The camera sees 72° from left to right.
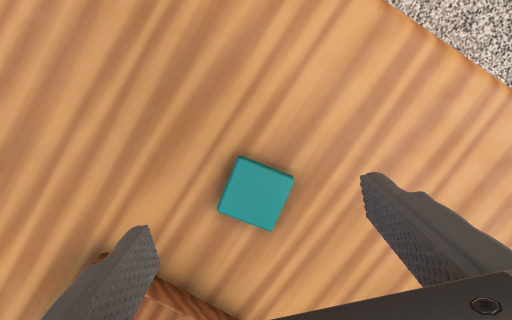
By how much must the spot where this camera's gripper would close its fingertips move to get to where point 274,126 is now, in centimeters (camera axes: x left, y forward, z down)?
(-1.4, 8.9, -5.8)

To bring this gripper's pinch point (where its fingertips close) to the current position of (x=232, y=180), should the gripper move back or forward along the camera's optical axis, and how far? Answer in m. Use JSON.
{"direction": "forward", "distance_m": 0.086}

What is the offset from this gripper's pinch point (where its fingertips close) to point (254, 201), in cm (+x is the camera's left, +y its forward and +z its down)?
(0.2, 9.0, 0.0)

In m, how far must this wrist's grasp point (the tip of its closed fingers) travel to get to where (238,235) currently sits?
0.12

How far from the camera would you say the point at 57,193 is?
284mm

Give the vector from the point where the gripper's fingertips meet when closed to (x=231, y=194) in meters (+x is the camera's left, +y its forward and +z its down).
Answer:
(0.020, 0.089, -0.005)

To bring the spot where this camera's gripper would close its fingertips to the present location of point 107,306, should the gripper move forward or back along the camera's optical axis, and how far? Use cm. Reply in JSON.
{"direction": "back", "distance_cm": 5.4}

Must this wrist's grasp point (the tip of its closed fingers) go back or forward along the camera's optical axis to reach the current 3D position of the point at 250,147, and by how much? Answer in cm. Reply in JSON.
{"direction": "forward", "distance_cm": 9.3}

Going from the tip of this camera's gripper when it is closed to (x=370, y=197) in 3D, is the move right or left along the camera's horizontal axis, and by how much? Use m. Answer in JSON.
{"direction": "right", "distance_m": 0.052}

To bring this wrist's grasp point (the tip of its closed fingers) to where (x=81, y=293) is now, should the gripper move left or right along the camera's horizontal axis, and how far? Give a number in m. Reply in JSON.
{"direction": "left", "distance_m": 0.062}

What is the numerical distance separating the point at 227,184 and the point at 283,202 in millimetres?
46

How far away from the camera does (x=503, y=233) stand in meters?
0.29

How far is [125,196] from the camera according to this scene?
0.933 feet

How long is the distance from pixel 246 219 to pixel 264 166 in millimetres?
45

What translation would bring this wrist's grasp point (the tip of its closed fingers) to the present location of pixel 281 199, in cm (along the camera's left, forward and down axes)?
(-1.9, 9.0, -0.1)

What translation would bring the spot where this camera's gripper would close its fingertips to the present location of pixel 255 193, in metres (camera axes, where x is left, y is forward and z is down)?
(0.001, 0.089, -0.006)

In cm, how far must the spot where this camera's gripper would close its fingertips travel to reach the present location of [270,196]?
9.0

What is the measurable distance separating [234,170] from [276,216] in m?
0.05

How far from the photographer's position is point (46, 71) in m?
0.26

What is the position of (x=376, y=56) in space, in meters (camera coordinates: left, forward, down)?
(-0.089, 0.261, -0.077)
